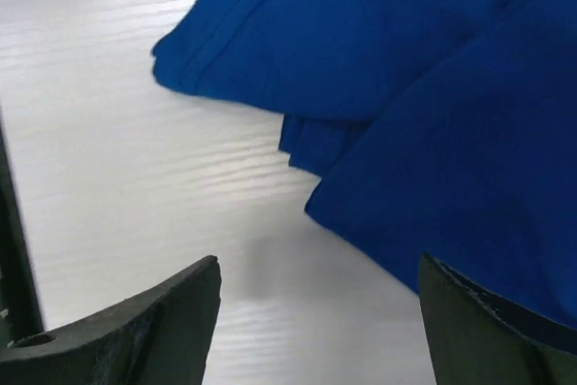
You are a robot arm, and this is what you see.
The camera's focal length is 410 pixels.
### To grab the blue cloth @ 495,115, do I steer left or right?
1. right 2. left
1.

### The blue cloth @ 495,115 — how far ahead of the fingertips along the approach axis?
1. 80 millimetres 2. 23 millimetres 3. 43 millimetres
3.

